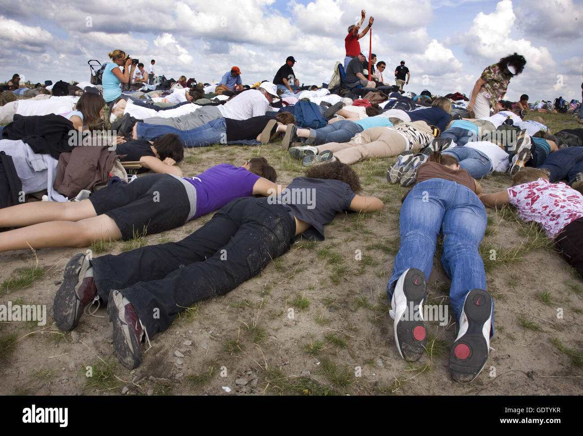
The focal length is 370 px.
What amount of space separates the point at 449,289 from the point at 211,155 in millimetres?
4492

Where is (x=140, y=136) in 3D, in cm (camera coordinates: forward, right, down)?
(596, -245, -133)

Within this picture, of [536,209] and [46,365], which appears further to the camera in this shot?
[536,209]

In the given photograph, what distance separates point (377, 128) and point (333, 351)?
511 cm

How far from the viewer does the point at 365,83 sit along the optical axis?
1182 centimetres

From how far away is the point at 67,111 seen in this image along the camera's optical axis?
6.55 metres

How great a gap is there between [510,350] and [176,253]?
2.29m

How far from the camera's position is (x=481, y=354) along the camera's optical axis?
1972 millimetres

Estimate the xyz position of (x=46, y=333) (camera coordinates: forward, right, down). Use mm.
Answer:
(2225, -1481, 699)

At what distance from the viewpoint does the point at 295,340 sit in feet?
7.47

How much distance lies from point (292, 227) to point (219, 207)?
1.15m

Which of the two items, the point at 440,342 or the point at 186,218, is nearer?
the point at 440,342

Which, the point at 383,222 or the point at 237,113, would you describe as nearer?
the point at 383,222

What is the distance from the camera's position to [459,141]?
641 cm

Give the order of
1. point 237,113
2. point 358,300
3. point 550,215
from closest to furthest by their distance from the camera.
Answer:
1. point 358,300
2. point 550,215
3. point 237,113

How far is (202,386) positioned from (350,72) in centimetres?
1175

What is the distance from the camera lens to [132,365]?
1948 millimetres

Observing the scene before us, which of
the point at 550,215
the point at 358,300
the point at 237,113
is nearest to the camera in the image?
the point at 358,300

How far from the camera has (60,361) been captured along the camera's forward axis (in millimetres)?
2039

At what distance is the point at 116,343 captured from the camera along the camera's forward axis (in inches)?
77.8

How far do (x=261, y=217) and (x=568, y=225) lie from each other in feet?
8.73

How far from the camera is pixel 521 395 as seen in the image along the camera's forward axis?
6.44 feet

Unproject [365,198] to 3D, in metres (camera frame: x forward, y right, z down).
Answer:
(3.72, 0.75, -0.19)
